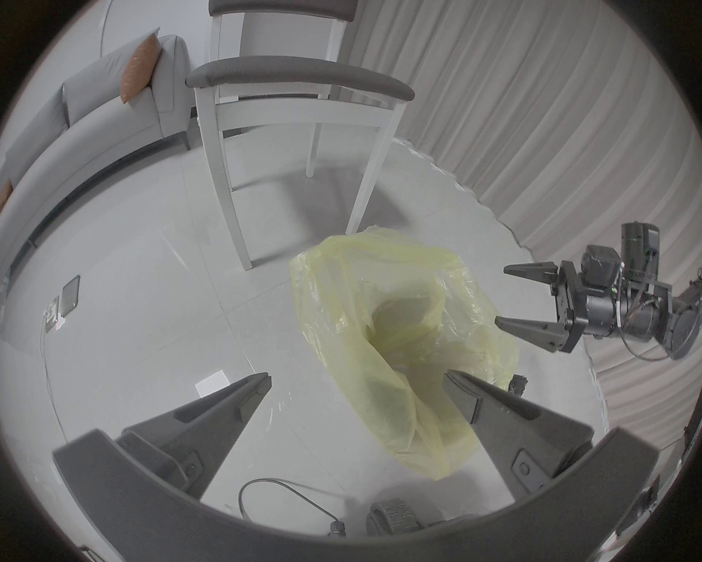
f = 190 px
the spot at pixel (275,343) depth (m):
0.41
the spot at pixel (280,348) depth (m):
0.41
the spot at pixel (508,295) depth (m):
0.70
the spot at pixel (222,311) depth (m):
0.40
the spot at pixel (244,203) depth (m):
0.59
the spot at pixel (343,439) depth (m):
0.34
